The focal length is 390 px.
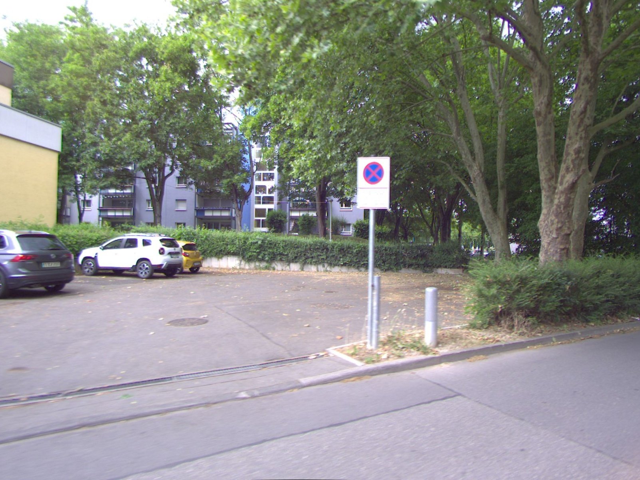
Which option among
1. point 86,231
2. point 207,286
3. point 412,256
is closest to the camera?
point 207,286

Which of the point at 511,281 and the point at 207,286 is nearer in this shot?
the point at 511,281

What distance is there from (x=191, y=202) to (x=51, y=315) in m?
41.1

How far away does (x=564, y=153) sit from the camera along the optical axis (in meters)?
9.65

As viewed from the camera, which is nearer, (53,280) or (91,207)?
(53,280)

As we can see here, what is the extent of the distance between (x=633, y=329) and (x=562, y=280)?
1.88 m

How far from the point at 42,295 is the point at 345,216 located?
1463 inches

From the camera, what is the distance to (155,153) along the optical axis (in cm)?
2561

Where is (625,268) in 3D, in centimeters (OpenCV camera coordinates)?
(628, 56, 838)

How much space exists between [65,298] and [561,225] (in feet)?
40.2

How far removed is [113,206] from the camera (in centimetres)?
4630

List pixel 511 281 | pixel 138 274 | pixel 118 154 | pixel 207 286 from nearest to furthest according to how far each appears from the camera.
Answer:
1. pixel 511 281
2. pixel 207 286
3. pixel 138 274
4. pixel 118 154

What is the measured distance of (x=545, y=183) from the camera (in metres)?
10.7

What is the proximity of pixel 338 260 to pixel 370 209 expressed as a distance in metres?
15.7

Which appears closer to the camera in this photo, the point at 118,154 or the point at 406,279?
the point at 406,279

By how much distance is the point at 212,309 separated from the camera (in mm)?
8234

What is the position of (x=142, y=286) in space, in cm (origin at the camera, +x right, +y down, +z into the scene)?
(-537, 135, 1165)

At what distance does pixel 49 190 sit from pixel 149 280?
10.2 m

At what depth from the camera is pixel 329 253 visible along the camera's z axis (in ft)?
68.7

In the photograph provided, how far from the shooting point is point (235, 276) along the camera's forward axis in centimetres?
1562

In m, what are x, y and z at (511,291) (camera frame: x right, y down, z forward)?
(3.13, 0.81, 6.57)

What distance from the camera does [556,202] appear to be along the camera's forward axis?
10.00 metres

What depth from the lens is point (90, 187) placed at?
2546 cm
